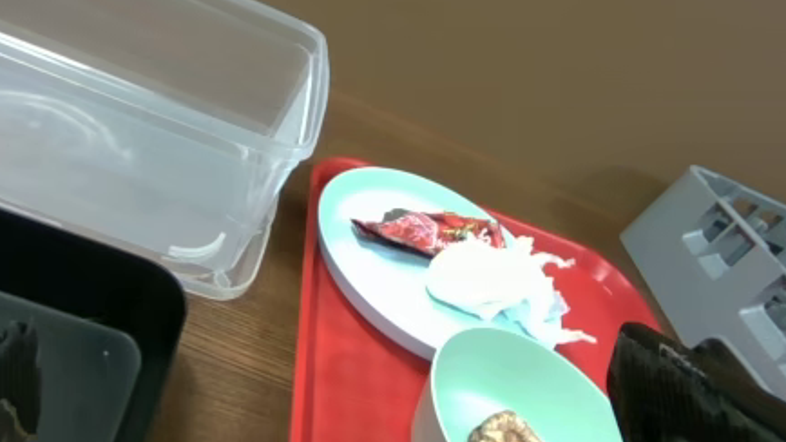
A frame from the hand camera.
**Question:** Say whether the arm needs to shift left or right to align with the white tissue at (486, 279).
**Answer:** right

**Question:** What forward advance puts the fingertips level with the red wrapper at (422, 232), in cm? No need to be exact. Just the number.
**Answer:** 29

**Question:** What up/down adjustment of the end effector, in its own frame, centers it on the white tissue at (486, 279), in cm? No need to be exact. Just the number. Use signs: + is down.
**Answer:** 20

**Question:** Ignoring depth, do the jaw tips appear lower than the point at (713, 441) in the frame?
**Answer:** no

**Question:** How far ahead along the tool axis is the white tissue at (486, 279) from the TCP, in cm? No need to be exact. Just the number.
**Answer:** 27

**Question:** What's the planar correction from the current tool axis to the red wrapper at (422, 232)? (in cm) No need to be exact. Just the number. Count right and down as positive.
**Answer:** 7, 18

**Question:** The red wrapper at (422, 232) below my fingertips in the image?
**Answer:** no

